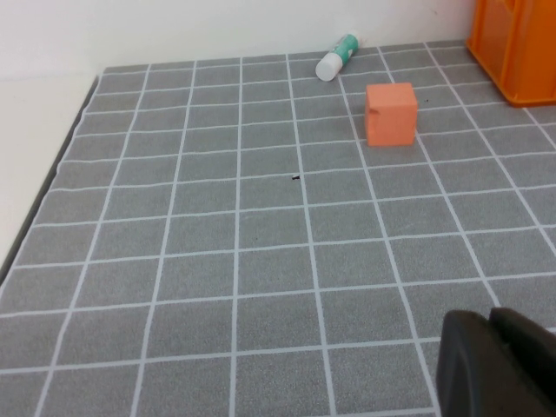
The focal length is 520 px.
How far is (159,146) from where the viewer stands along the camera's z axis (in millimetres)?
460

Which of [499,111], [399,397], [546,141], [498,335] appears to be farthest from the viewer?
[499,111]

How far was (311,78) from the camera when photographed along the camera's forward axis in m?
0.539

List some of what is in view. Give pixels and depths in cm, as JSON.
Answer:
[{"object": "white-green tube", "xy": [336, 56], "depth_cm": 53.4}, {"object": "table", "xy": [261, 261], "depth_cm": 34.0}, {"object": "small orange cube", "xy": [390, 112], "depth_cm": 41.3}]

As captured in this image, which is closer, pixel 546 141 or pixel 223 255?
pixel 223 255

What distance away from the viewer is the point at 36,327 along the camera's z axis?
0.312m

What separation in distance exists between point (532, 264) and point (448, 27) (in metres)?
0.349

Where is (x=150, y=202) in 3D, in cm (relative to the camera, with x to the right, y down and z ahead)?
(-9.4, -1.0, 39.8)

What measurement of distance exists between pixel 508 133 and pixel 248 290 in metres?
0.263

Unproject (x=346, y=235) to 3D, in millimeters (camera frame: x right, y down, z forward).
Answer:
(48, 14, 353)

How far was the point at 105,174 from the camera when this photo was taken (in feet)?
1.420

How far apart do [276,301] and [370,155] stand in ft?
0.552

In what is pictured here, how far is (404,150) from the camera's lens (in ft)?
1.399

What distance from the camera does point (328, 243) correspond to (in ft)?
1.141

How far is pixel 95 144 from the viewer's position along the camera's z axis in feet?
1.547

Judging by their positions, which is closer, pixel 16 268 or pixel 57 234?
pixel 16 268

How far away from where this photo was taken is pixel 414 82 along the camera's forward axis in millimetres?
515

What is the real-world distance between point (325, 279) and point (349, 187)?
0.316 ft
